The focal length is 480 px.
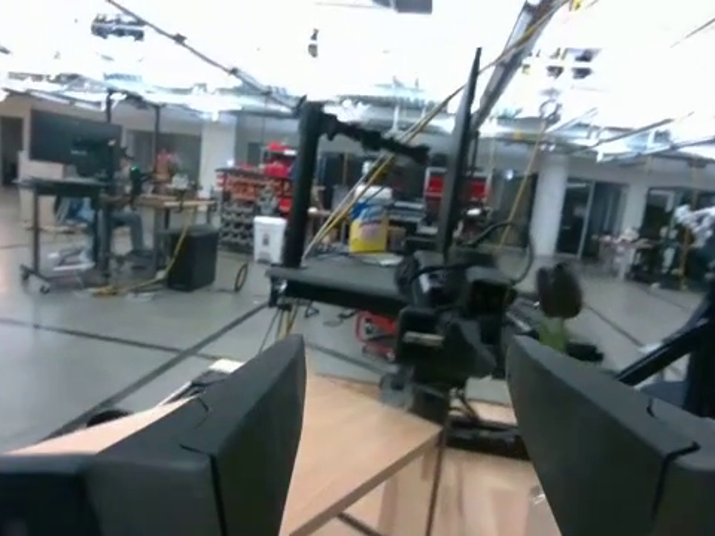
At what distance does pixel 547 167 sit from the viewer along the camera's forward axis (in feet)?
14.905

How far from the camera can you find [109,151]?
4.155 meters

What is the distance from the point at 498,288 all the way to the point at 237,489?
0.505 meters

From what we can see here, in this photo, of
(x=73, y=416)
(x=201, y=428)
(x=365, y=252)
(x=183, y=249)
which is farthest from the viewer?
(x=183, y=249)

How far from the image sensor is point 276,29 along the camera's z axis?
15.071 feet

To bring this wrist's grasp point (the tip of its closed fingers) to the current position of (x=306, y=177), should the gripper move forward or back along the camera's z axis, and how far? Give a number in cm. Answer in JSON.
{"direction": "forward", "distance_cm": 98.4}

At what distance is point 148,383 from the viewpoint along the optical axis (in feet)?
8.927

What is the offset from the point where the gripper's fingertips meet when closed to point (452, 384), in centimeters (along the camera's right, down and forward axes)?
(9.4, 11.1, 42.8)

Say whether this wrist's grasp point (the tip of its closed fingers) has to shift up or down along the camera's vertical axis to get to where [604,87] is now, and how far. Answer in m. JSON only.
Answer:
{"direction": "up", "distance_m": 1.637}

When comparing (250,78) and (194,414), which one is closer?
(194,414)

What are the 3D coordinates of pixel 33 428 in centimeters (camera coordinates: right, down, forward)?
(-149.5, 73.9, 221.7)

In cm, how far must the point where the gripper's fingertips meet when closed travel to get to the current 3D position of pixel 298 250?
103.3

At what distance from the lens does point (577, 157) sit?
4.527 m

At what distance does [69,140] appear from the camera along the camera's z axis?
3.974m

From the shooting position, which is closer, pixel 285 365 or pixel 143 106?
pixel 285 365

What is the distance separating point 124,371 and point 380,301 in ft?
7.725

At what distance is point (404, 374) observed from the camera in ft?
1.827

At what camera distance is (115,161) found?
419.2cm

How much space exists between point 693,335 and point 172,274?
436.0 centimetres

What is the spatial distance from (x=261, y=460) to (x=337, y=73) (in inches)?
199.18

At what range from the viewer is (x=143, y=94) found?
15.934 ft

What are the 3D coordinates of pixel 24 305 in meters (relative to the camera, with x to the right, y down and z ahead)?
(-2.482, 0.283, 3.595)

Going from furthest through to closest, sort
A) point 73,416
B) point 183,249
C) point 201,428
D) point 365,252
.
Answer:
point 183,249 → point 73,416 → point 365,252 → point 201,428

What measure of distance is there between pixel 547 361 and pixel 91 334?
146.56 inches

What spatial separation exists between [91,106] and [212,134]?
4.147ft

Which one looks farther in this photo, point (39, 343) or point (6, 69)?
point (6, 69)

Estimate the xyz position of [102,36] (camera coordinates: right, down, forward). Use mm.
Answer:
(-2507, -2274, 4745)
